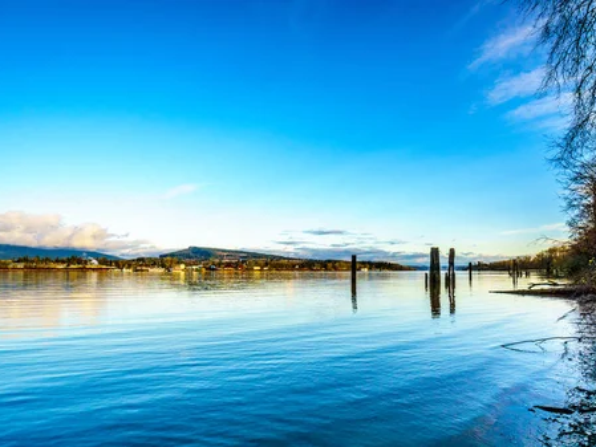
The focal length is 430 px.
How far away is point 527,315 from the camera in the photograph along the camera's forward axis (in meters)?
19.5

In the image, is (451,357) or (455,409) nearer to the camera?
(455,409)

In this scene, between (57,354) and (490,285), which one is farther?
(490,285)

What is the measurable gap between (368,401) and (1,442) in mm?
5077

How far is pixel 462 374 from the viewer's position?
8692mm

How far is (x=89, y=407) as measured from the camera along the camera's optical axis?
6.82m

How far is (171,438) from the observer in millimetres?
5525

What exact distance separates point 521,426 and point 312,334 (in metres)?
9.20

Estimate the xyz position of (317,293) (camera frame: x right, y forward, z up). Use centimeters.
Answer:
(181, 3740, -618)

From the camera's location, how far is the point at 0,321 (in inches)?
696

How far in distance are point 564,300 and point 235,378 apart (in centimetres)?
2531

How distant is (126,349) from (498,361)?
9.67 m

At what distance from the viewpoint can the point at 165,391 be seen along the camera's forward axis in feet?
25.2

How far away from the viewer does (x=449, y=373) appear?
8.84 m

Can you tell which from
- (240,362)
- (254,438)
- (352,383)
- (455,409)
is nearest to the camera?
(254,438)

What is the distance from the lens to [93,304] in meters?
26.0

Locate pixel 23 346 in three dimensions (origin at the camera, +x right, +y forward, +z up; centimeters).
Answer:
(-769, 1234, -346)

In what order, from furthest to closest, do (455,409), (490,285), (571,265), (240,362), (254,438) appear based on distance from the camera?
(490,285), (571,265), (240,362), (455,409), (254,438)

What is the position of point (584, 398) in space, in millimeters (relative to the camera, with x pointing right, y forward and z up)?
(4483, 6430, -2735)

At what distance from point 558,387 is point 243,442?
5577 mm

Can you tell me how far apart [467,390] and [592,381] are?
7.25ft

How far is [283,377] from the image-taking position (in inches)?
339

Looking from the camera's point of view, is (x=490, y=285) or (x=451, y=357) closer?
(x=451, y=357)
